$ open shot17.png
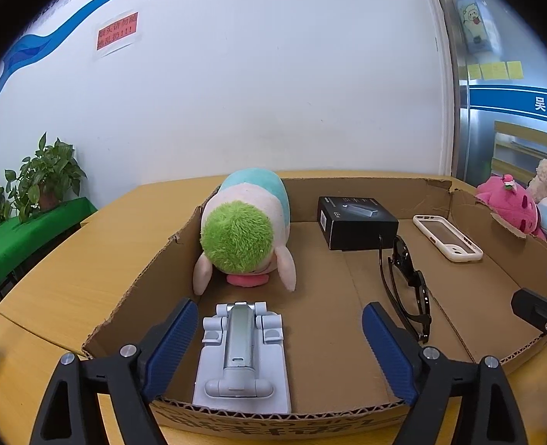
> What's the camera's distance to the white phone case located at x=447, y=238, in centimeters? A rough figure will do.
Roughly 31 centimeters from the viewpoint.
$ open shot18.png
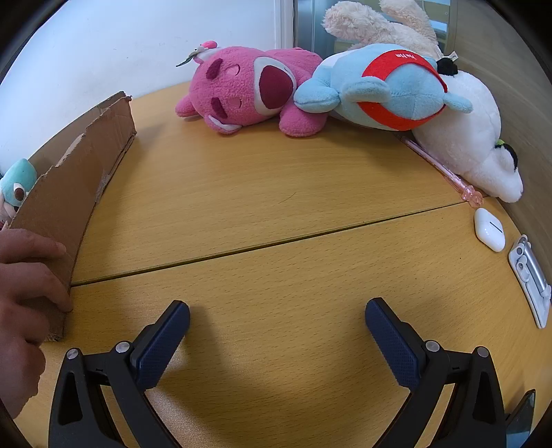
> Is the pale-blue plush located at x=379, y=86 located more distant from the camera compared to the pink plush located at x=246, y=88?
No.
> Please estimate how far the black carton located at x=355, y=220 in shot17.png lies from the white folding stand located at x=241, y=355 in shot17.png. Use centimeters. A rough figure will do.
I'd say 21 centimeters.
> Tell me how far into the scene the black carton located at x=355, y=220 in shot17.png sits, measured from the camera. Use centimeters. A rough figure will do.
Approximately 29 centimeters.
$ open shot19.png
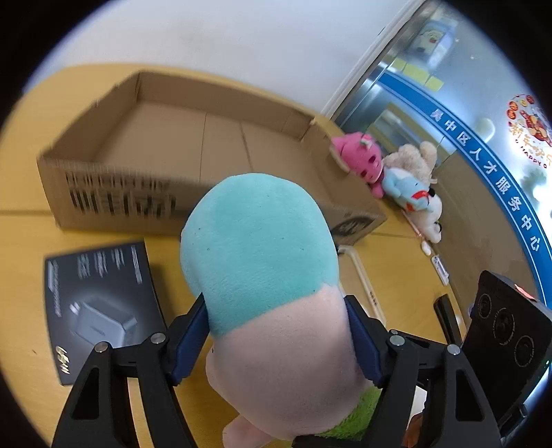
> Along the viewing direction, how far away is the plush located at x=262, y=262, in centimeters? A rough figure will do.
About 10 centimeters from the camera.
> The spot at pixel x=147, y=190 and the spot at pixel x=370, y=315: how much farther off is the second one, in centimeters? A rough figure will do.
Roughly 12 centimeters.
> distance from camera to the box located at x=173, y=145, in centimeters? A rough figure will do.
Its depth is about 28 centimeters.
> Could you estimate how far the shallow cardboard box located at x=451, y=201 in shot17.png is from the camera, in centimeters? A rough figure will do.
Looks like 36 centimeters.
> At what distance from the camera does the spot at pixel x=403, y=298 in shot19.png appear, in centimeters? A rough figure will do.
The camera is 35 centimeters from the spot at pixel x=403, y=298 in shot19.png.
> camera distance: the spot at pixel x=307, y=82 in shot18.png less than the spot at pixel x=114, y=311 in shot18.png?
No.
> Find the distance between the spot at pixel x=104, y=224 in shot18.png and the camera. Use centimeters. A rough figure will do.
Estimated at 16 centimeters.
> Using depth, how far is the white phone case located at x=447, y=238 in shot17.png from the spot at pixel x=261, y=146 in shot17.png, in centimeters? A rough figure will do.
My estimate is 67 centimeters.
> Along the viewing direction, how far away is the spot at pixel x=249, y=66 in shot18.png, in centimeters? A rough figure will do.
I'd say 17 centimeters.
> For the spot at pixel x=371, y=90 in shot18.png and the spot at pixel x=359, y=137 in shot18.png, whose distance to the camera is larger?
My answer is the spot at pixel x=359, y=137 in shot18.png.
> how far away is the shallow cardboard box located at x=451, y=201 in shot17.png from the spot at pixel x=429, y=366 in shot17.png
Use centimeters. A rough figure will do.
Roughly 44 centimeters in a straight line.
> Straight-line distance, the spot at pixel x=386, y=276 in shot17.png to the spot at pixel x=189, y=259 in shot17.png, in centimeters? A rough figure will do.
Approximately 22 centimeters.
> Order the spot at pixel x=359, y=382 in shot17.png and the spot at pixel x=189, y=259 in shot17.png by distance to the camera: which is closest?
Closer: the spot at pixel x=359, y=382 in shot17.png
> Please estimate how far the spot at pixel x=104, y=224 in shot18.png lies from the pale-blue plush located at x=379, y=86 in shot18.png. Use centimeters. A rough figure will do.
It comes to 26 centimeters.
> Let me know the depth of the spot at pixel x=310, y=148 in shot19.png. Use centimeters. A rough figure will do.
Roughly 47 centimeters from the viewpoint.
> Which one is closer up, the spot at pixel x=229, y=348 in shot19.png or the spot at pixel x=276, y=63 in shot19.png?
Closer: the spot at pixel x=229, y=348 in shot19.png
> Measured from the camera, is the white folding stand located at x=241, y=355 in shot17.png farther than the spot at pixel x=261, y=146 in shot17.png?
No.
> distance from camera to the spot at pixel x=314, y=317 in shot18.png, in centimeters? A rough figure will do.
I'd estimate 11 centimeters.
